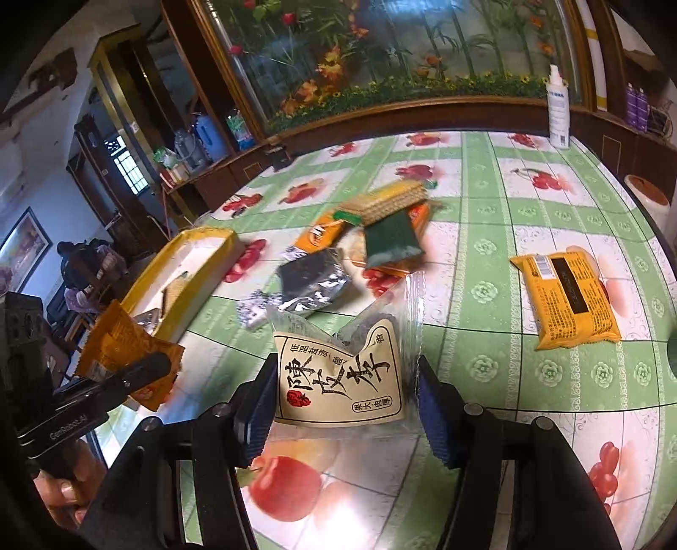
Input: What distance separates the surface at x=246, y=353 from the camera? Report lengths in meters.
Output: It's roughly 0.234 m from the lens.
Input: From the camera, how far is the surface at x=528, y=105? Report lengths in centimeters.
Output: Approximately 69.5 cm.
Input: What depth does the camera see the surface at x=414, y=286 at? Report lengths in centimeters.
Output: 10.9 cm.
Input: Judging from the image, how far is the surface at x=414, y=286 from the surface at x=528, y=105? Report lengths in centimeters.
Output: The distance is about 125.7 cm.
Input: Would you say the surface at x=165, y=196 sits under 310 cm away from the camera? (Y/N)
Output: Y
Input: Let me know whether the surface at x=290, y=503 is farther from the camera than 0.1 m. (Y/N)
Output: Y
